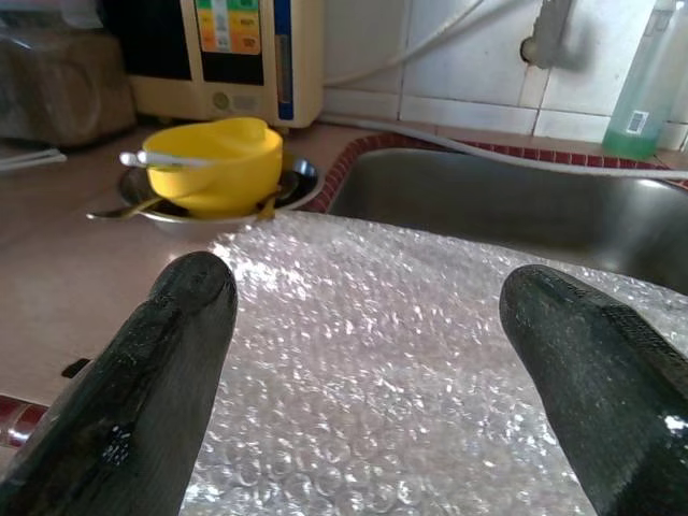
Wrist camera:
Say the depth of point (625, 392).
Point (625, 392) appears at a camera distance of 2.5 inches.
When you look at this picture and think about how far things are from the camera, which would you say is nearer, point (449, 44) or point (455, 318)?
Of point (455, 318) and point (449, 44), the one nearer the lens is point (455, 318).
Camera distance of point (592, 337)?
Seen from the camera, point (592, 337) lies at a depth of 2.8 inches.
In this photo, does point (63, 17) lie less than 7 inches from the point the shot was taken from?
Nope.
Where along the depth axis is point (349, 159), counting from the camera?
Point (349, 159) has a depth from the camera of 20.2 inches.
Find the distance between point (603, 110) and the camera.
Measured from the camera, point (603, 110) is 23.1 inches away.
